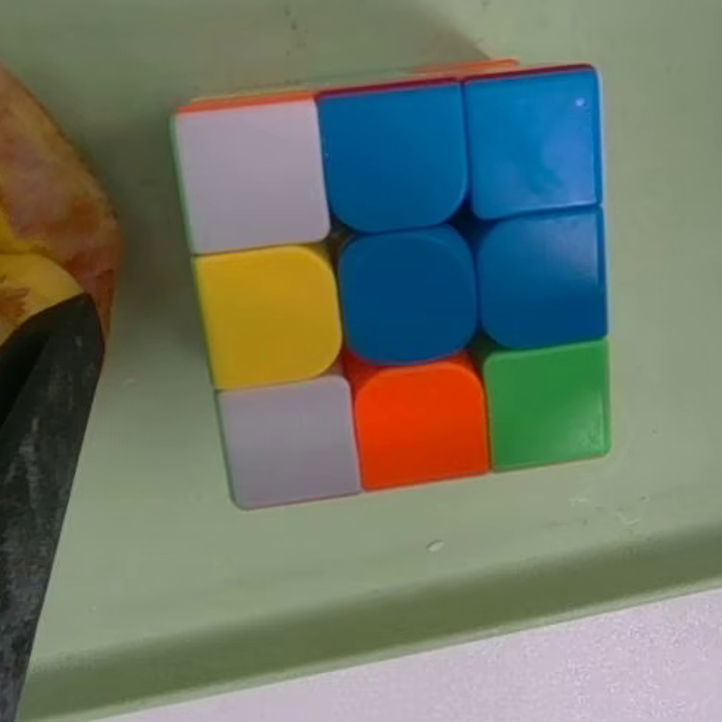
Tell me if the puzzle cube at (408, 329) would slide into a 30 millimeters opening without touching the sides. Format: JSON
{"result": false}
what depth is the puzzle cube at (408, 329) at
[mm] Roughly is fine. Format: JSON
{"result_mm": 130}
